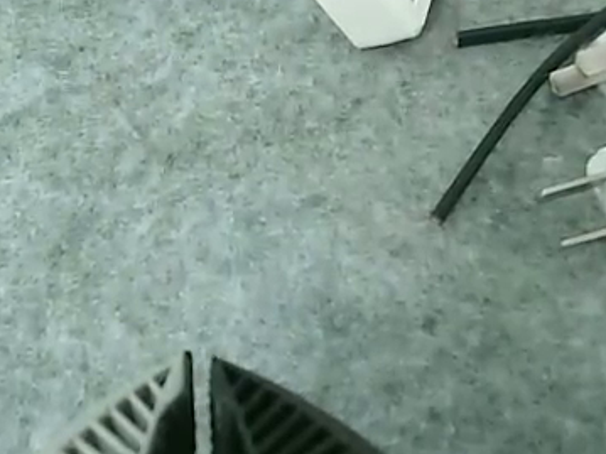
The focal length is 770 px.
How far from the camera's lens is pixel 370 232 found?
6.34 inches

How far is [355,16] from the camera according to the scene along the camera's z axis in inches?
6.42

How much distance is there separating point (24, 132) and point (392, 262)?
88 mm

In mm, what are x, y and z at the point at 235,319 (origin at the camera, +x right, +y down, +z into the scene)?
(-14, 19, 157)

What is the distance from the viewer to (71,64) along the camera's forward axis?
6.94 inches

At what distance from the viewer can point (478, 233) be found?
0.160m

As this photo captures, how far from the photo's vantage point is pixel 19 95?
17.5 centimetres

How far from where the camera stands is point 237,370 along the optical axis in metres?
0.116

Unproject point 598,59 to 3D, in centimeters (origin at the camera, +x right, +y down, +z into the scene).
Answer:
(5.9, -3.3, 15.9)

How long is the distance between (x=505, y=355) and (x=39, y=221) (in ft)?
0.334

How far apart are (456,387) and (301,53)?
0.080 m

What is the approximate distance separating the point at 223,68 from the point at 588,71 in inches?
3.02

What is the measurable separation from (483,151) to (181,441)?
89 mm

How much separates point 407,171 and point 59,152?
0.254 ft

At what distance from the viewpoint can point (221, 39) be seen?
0.577 feet

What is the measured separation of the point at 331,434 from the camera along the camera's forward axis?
10.2 centimetres

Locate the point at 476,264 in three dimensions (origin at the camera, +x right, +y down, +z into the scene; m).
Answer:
(0.035, 0.008, 0.158)

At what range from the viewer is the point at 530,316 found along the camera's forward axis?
15.5cm
